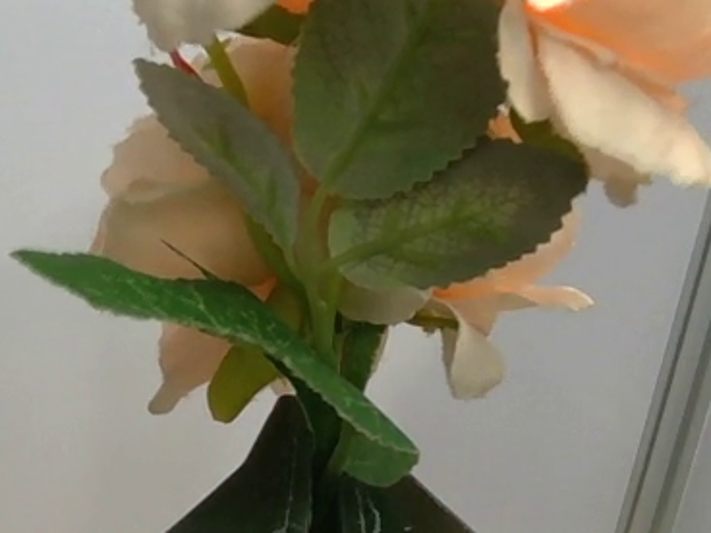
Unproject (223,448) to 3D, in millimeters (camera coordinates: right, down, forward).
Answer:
(-95, 131, 590)

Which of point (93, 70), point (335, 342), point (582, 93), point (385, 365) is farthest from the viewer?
point (385, 365)

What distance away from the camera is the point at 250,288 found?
0.114m

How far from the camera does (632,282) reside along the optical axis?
64.0cm

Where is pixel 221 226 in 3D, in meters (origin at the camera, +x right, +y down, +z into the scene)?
(-0.018, -0.005, 0.112)

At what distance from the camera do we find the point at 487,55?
0.088 metres

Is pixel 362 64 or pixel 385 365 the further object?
pixel 385 365

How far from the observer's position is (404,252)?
0.102 m

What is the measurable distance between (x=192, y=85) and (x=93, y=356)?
0.490 meters

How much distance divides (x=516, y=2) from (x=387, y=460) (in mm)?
58

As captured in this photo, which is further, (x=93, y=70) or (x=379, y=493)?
(x=93, y=70)

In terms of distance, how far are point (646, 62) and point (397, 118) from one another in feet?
0.090

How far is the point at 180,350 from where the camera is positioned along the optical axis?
0.393 feet

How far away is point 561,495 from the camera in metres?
0.660

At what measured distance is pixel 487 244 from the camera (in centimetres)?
10.0

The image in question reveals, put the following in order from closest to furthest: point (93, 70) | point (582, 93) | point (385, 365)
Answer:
point (582, 93), point (93, 70), point (385, 365)

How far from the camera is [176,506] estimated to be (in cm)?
59.0

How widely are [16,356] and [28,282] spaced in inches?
2.00

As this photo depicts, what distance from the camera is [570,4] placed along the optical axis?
0.087 m

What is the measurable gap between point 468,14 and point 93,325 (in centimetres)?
50.8

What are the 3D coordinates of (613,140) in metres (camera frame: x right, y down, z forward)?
(0.026, -0.013, 0.086)

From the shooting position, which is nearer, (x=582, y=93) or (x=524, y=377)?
(x=582, y=93)

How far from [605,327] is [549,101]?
585mm
